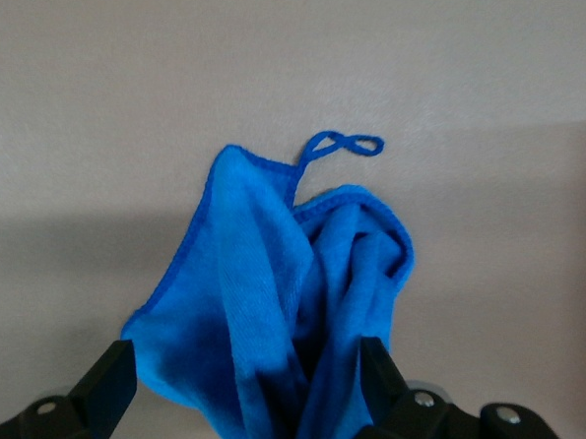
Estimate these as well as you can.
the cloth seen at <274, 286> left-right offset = right 0.011 m
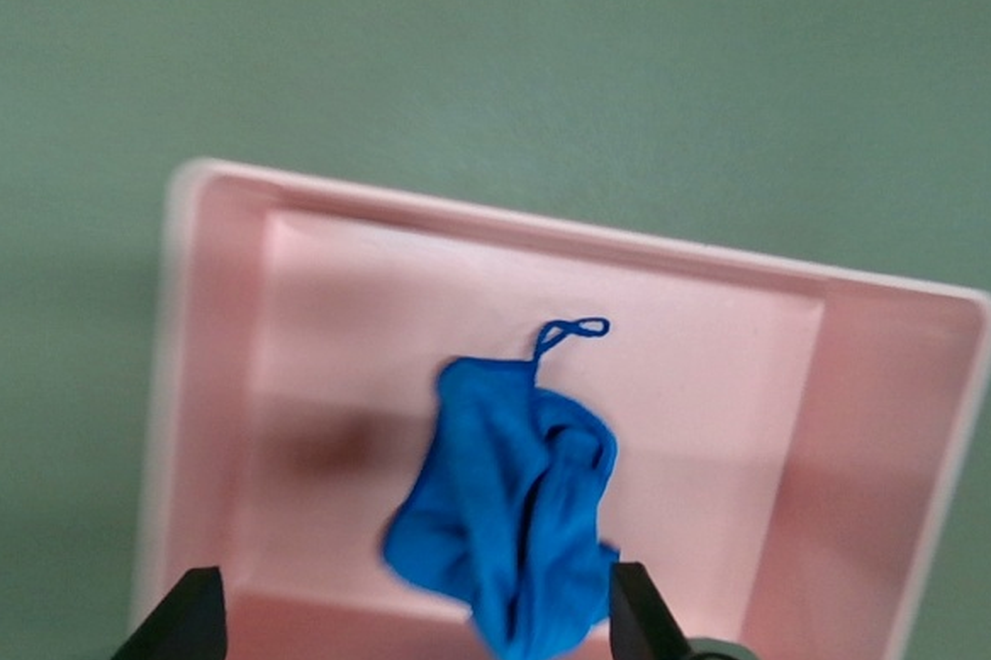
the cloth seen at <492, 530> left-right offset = right 0.027 m
